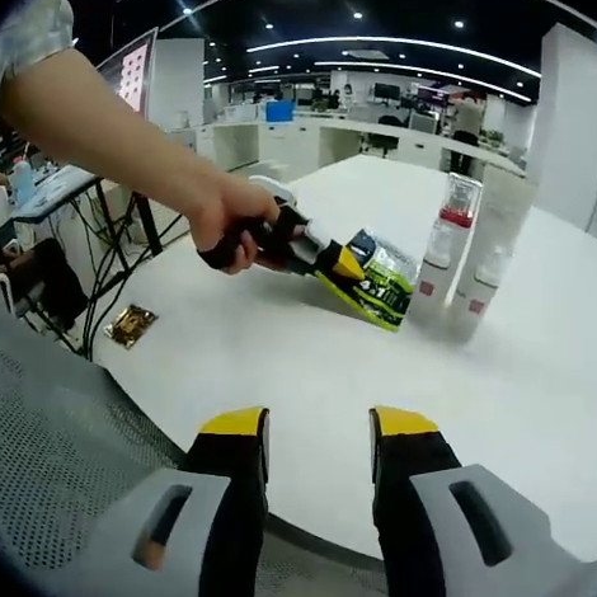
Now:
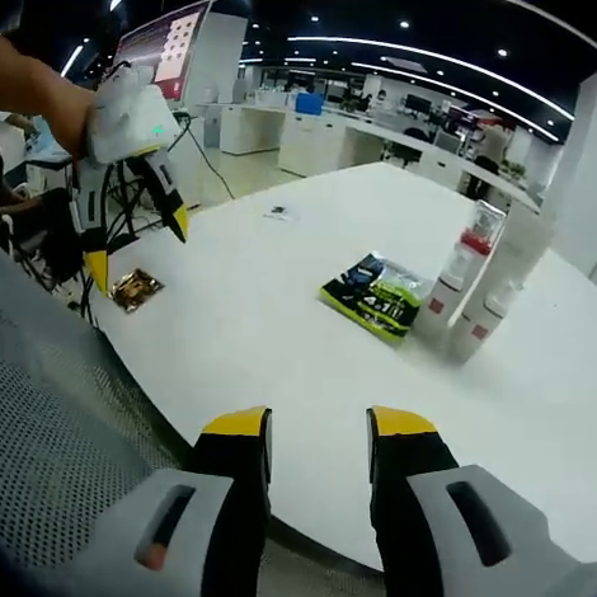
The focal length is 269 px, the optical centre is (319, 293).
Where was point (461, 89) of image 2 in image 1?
[426, 68]
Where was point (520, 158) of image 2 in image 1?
[496, 125]
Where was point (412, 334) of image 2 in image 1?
[408, 319]
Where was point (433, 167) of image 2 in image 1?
[412, 150]
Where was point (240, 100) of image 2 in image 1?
[211, 120]
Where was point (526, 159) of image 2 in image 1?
[502, 125]
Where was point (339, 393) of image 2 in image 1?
[342, 391]
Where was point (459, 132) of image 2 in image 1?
[432, 111]
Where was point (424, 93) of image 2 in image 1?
[391, 79]
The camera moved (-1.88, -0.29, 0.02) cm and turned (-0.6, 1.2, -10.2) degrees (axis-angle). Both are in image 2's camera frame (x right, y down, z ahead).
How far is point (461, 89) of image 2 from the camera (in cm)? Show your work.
In image 1: (426, 68)
Lens distortion: too large to triangulate
Depth by eye ~ 389.0 cm
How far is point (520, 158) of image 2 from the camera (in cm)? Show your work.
In image 1: (496, 125)
Lens distortion: too large to triangulate
Depth by eye ~ 400.0 cm
